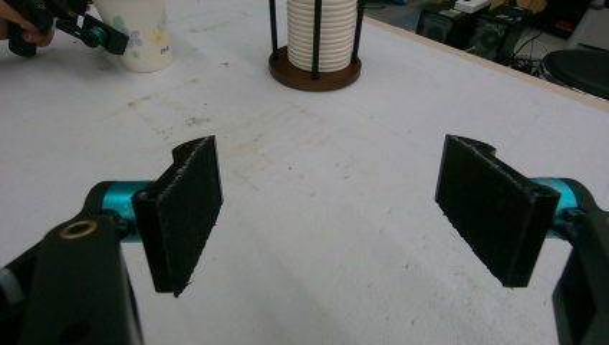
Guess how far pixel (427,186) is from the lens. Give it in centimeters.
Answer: 23.7 cm from the camera.
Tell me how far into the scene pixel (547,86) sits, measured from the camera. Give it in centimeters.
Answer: Looks like 35.4 cm.
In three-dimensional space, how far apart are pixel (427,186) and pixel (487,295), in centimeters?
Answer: About 8.6 cm apart.
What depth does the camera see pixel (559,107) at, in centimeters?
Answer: I'd estimate 32.2 cm.
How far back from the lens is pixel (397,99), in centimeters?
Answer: It's roughly 32.5 cm from the lens.
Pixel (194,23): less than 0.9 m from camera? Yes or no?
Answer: Yes
